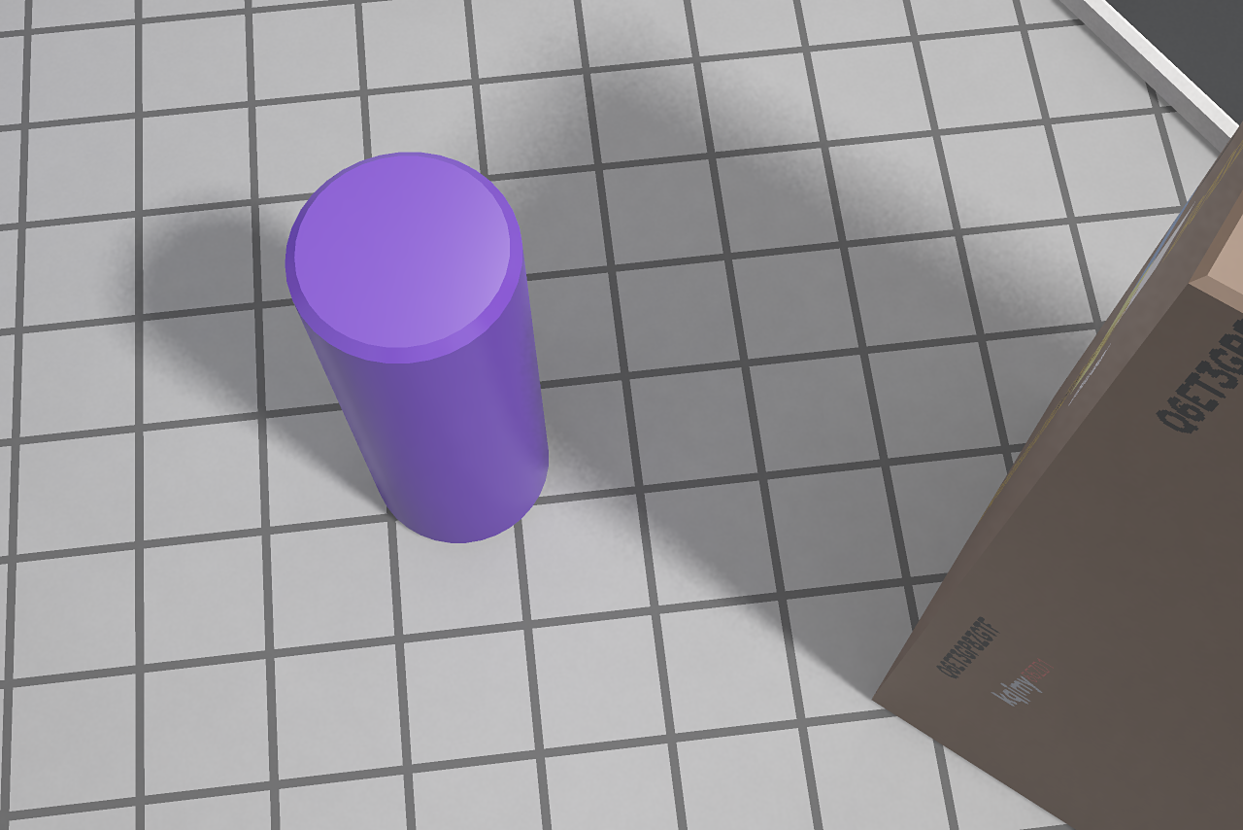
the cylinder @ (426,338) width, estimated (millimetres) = 29
